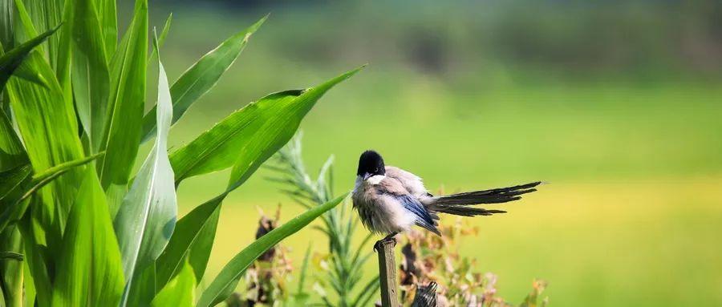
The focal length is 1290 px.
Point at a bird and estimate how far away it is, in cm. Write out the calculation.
Pixel: (414, 201)
Endpoints: (351, 196), (536, 190)
Size in pixels = √((536 - 351)² + (196 - 190)²) = 185 px
True size ≈ 26.0 cm
Depth = focal length · true size / size in pixels = 1290 · 26.0 / 185 = 181.3 cm
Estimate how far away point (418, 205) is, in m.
1.830
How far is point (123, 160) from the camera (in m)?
1.572
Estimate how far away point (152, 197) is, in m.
1.502
